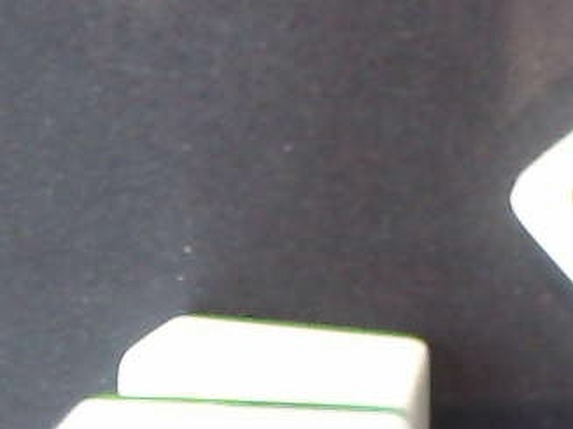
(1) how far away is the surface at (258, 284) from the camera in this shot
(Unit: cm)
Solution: 13.4 cm
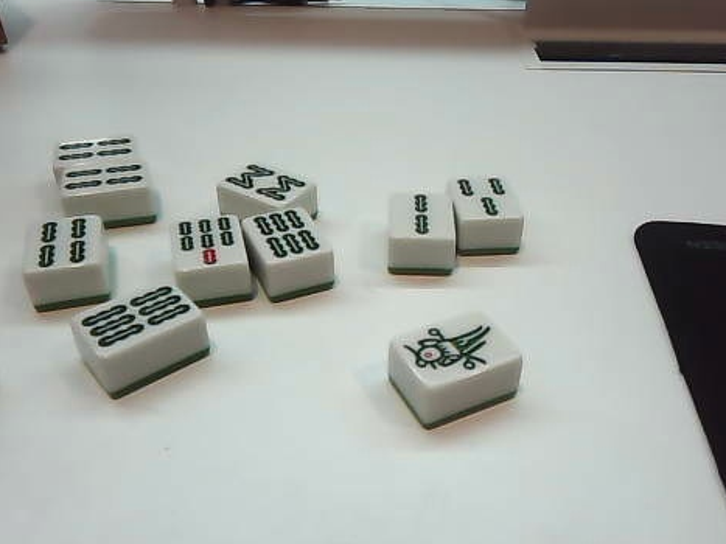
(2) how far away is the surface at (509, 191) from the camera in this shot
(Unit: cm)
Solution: 36.7 cm
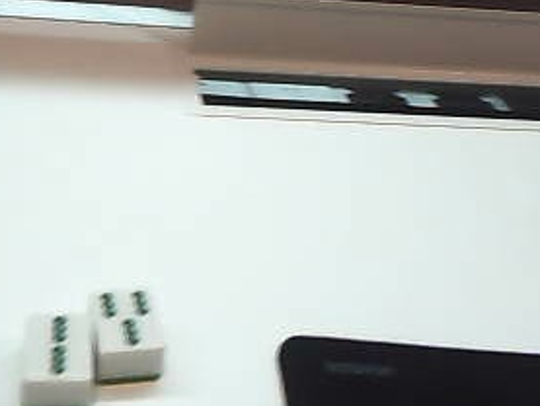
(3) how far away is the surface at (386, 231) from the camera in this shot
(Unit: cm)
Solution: 58.4 cm
